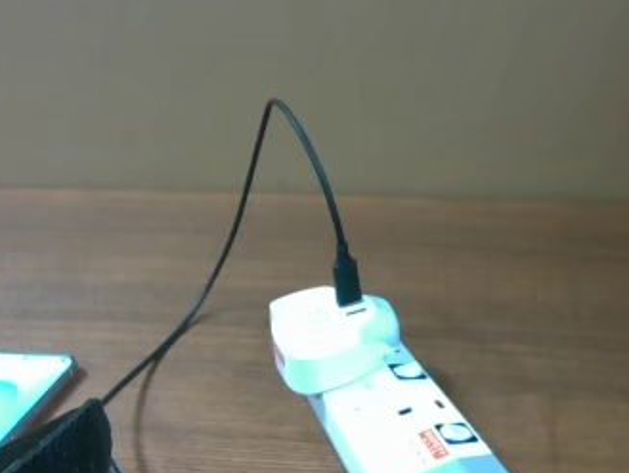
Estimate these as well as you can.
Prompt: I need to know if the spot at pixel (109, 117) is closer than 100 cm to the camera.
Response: yes

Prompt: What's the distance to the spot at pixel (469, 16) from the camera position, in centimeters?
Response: Its depth is about 54.0 cm.

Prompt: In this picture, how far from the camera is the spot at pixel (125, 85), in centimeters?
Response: Close to 64.2 cm.

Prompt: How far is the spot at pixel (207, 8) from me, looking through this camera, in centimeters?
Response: 58.8 cm or so.

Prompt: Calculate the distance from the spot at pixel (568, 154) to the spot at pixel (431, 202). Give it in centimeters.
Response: roughly 14.5 cm

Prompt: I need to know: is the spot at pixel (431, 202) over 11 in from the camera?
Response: yes

